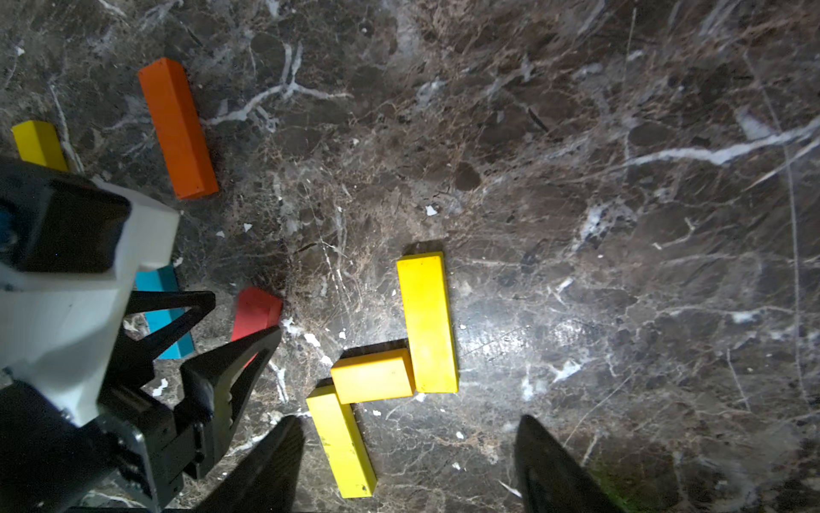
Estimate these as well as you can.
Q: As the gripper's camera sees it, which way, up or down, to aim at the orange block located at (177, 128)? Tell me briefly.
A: Shift up.
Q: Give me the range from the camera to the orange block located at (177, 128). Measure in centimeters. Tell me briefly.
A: 21 cm.
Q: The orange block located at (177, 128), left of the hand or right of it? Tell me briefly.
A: I'm going with left.
